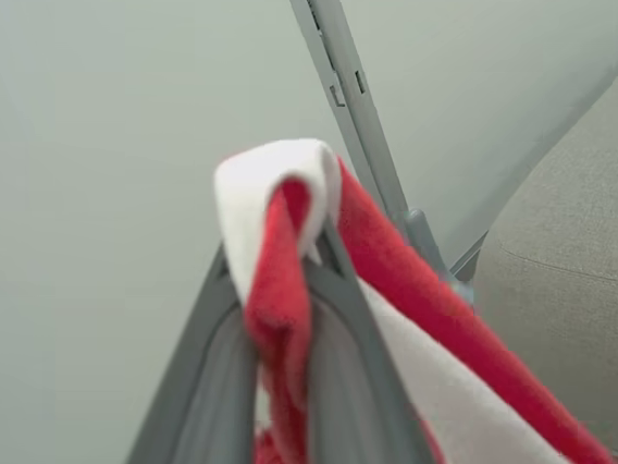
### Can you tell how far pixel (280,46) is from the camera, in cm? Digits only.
68.8

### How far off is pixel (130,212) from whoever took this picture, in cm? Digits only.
59.9

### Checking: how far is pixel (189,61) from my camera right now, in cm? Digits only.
60.8

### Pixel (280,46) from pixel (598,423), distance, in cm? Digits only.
56.4

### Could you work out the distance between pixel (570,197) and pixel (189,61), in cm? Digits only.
45.7

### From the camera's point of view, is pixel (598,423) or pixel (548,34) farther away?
pixel (548,34)

